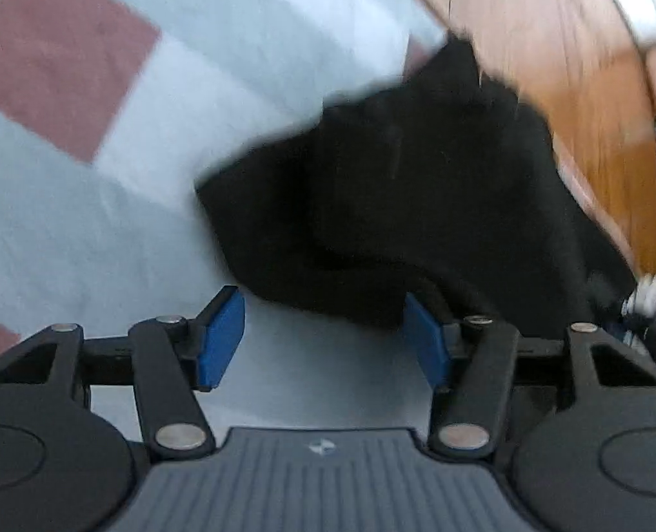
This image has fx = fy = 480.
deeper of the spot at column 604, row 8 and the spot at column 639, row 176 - The spot at column 604, row 8.
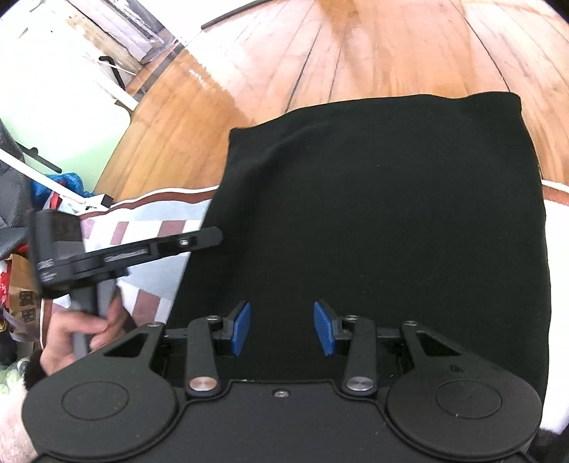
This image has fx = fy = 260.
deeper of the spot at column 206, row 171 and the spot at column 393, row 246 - The spot at column 206, row 171.
